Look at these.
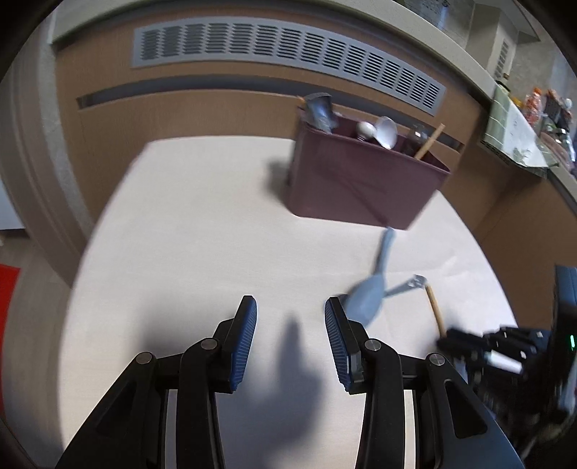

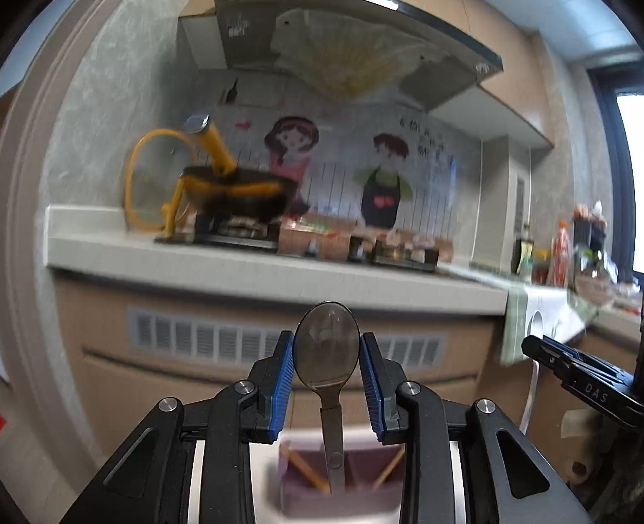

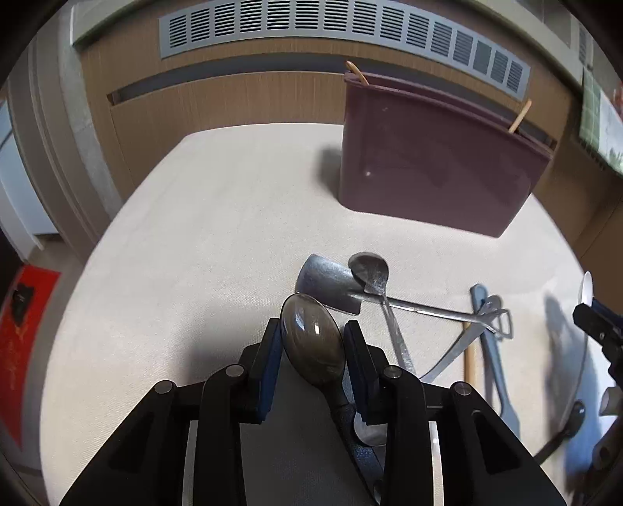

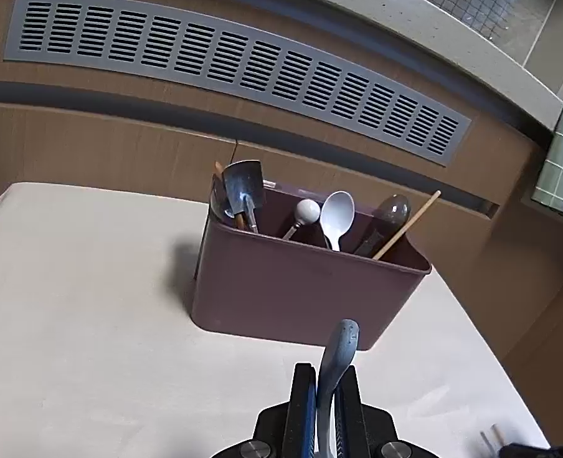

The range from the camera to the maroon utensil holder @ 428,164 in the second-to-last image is 149 mm.
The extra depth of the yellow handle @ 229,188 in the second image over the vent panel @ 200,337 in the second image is 126 mm.
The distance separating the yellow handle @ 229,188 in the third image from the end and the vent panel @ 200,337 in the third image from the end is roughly 296 mm.
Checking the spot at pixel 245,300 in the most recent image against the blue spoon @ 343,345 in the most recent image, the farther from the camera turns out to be the spot at pixel 245,300 in the most recent image.
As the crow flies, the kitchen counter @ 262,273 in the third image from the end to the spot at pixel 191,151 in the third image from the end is 631 mm.
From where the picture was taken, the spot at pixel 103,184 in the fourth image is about 430 mm away.
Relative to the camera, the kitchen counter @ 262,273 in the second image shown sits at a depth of 345 mm.
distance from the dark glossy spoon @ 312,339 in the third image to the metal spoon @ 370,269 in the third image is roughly 69 mm
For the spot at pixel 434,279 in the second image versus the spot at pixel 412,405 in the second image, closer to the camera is the spot at pixel 412,405 in the second image.
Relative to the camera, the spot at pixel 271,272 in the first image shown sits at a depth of 196 mm.
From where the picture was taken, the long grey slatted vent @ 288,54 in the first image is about 254 mm away.
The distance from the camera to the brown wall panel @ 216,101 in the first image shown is 301 mm.
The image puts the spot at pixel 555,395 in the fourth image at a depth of 711 mm.
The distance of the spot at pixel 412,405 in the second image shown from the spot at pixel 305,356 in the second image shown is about 63 mm.
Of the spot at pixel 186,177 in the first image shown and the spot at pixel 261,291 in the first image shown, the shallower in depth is the spot at pixel 261,291 in the first image shown.
